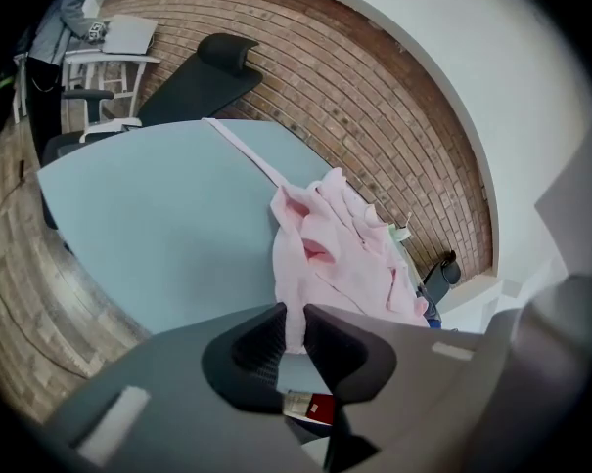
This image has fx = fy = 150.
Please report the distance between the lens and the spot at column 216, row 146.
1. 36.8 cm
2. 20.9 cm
2.
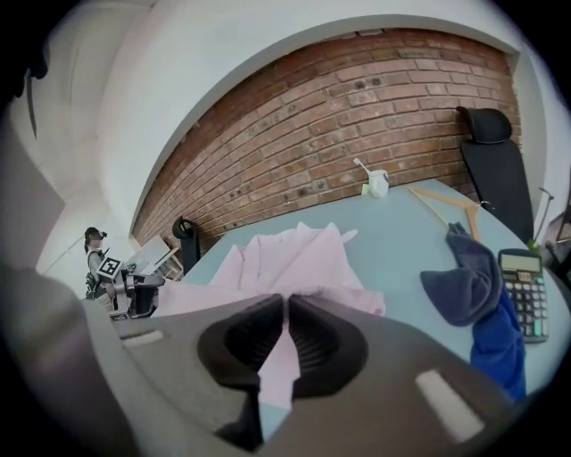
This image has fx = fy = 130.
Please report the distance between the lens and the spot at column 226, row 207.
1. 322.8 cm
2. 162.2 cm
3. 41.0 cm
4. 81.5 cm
4.
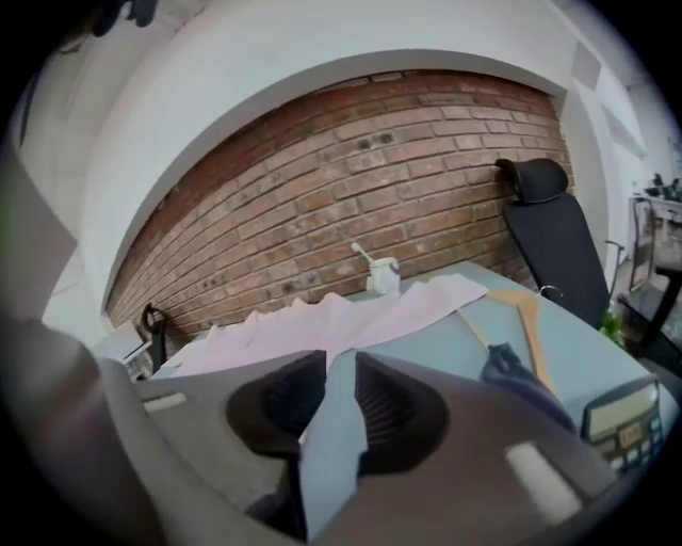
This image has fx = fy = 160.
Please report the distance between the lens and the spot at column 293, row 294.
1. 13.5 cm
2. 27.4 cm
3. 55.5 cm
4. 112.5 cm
3.
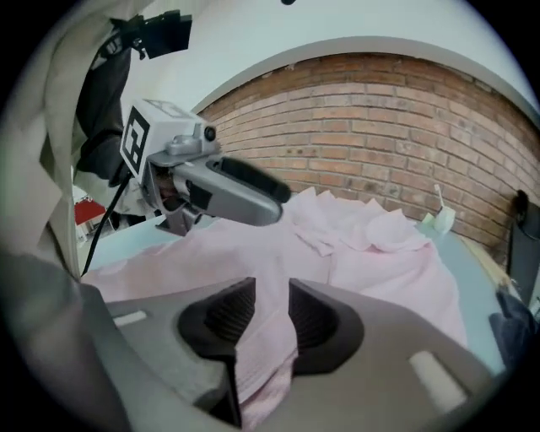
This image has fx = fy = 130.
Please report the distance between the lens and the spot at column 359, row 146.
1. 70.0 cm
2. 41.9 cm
2.
